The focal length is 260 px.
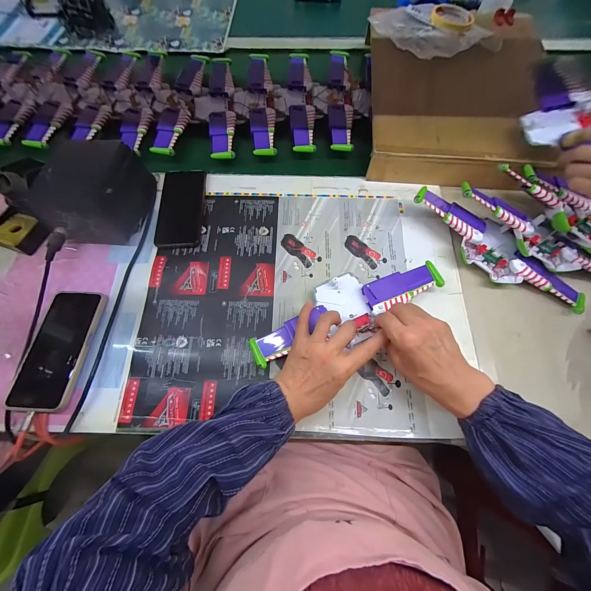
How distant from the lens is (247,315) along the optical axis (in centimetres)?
39.8

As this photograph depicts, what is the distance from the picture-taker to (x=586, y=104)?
1.279ft

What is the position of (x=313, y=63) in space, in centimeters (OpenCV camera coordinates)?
(4.0, -50.7, 57.1)

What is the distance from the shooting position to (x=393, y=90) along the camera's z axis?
475 millimetres

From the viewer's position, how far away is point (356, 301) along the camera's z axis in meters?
0.387

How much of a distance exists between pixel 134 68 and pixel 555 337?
931mm

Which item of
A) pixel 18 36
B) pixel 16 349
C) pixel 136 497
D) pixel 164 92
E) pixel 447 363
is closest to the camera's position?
pixel 136 497

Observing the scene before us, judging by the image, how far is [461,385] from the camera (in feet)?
0.938

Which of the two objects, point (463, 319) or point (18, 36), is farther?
point (18, 36)

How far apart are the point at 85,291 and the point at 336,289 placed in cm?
38.8

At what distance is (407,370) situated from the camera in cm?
31.4

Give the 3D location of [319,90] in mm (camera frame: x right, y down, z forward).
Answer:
(49, -422, 539)

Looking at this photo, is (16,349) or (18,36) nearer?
(16,349)

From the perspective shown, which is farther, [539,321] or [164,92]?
[164,92]

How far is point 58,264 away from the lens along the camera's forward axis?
406mm

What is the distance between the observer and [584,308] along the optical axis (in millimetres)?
389

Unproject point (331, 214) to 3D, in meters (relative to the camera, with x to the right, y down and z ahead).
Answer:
(0.064, -0.143, 0.461)

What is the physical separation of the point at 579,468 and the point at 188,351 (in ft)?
1.443

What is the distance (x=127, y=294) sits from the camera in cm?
40.5

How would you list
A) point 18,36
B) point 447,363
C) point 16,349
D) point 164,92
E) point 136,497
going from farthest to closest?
point 18,36
point 164,92
point 16,349
point 447,363
point 136,497

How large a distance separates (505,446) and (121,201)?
0.596 m

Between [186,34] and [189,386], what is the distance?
2.731 ft

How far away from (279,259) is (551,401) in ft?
1.443
